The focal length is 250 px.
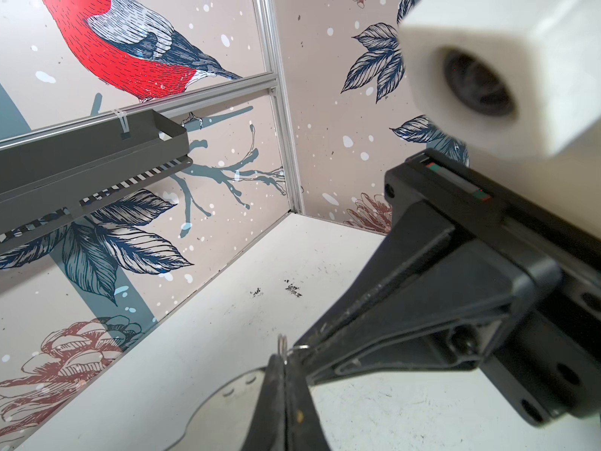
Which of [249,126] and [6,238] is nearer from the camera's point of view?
[6,238]

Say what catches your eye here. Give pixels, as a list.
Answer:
- see-through grey plate (228,399)

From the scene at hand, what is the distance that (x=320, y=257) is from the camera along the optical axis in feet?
2.293

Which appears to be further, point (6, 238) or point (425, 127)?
point (425, 127)

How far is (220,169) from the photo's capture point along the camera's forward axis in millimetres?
692

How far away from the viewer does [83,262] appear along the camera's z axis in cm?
47.5

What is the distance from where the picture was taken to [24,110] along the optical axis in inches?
14.61

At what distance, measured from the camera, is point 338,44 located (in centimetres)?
61.0

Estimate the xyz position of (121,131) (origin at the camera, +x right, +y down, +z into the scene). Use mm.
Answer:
(-329, -161, 438)

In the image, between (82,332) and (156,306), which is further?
(156,306)

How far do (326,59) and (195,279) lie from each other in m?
0.646

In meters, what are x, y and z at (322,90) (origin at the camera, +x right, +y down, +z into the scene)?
(0.057, -0.345, 0.694)

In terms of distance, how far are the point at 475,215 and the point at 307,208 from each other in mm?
866

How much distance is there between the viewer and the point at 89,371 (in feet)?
1.669

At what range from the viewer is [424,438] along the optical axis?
366 mm

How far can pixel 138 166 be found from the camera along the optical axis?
376 mm

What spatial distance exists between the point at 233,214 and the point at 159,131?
0.313 m

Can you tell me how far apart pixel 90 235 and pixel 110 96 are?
25.7 cm
